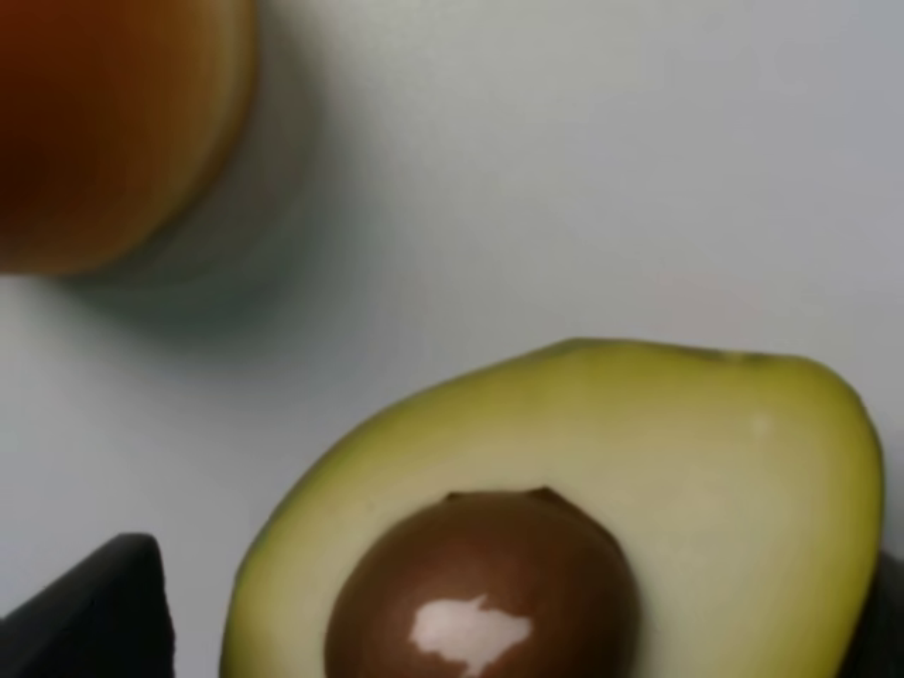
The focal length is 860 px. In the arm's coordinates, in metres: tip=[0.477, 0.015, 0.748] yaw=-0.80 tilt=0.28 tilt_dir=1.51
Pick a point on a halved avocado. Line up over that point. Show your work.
Halved avocado: at (565, 509)
Where the gripper would land: (473, 554)
Error right in the picture ≈ 0.013 m
Error up in the picture ≈ 0.014 m
Picture right, in the arm's axes = (cos(yaw), sin(yaw)) = (cos(-0.80), sin(-0.80)) = (0.697, -0.717)
Picture up, in the arm's axes = (-sin(yaw), cos(yaw)) = (0.717, 0.697)
Move = error right × picture right + error up × picture up = 0.013 × (0.697, -0.717) + 0.014 × (0.717, 0.697) = (0.019, 0.000) m
Target = tip + move = (0.477, 0.015) + (0.019, 0.000) = (0.496, 0.015) m
Distance to move = √(0.019² + 0.000²) = 0.019 m
Lined up to begin with (within 0.02 m)? 0.019 < 0.02, so yes
